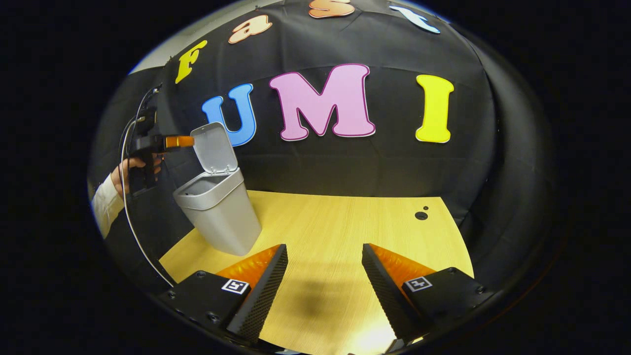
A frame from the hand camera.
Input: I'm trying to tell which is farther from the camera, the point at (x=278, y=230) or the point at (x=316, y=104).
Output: point at (x=278, y=230)
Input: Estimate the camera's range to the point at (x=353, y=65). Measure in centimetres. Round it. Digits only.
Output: 36
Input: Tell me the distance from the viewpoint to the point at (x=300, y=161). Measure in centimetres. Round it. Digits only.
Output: 66
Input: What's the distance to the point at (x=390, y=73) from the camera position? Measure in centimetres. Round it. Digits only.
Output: 34
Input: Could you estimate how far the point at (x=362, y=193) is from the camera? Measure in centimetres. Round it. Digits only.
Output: 69
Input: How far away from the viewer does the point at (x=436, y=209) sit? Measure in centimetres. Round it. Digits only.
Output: 54
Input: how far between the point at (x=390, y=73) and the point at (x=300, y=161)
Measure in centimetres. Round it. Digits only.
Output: 53
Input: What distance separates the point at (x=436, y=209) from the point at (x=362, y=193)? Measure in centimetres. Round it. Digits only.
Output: 36
